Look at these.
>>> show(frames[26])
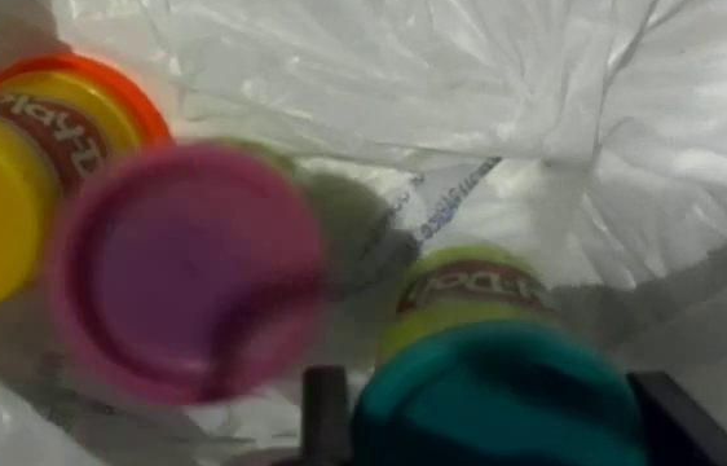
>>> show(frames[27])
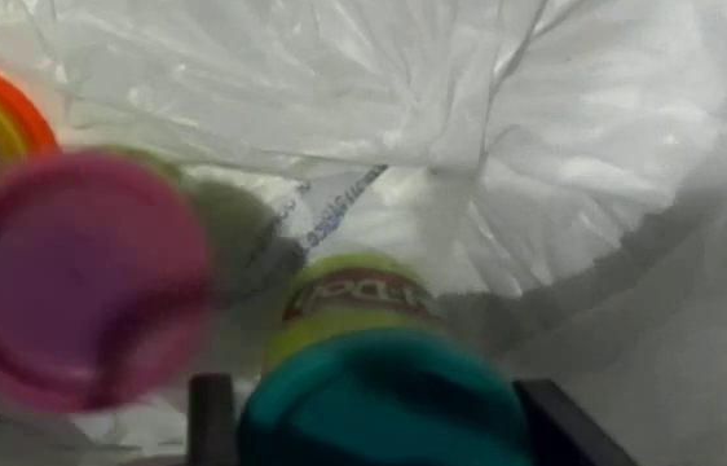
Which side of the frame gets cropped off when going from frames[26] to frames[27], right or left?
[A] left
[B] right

A

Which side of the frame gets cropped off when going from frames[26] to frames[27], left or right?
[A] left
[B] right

A

